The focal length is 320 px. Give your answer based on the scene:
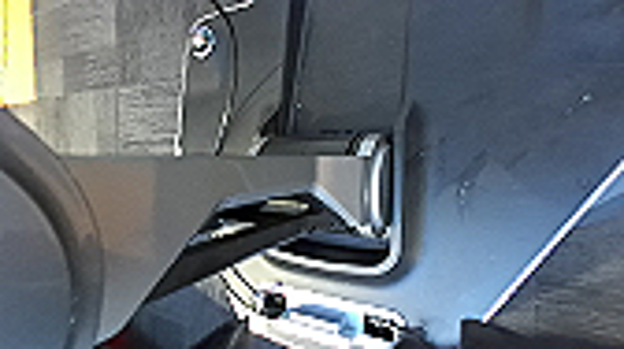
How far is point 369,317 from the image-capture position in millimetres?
426

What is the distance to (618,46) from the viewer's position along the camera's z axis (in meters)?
0.326

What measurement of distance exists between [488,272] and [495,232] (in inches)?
1.87

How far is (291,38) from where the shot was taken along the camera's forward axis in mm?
526

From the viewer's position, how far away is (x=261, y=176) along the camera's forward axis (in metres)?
0.220

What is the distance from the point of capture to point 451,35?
402mm

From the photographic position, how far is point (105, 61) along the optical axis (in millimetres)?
1142

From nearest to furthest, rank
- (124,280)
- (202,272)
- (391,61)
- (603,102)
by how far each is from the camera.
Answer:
(124,280) → (202,272) → (603,102) → (391,61)

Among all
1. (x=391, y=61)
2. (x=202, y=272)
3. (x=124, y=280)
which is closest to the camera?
(x=124, y=280)

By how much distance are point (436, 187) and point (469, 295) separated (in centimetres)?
13.0

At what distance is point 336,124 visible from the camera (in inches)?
19.31

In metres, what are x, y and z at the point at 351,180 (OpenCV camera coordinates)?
(0.047, 0.002, 0.318)

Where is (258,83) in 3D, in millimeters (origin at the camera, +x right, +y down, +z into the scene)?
(-74, -156, 538)

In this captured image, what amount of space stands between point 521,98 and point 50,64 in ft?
5.400

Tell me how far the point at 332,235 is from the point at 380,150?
0.182 m

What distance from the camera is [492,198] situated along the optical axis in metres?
0.370

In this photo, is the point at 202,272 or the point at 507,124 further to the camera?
the point at 507,124

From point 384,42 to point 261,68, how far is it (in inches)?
7.81

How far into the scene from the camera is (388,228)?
0.398m

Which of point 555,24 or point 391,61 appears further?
point 391,61

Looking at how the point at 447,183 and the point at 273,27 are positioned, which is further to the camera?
the point at 273,27

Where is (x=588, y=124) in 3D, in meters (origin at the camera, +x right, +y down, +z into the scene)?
(0.297, -0.055, 0.333)

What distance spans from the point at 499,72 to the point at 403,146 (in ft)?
0.456
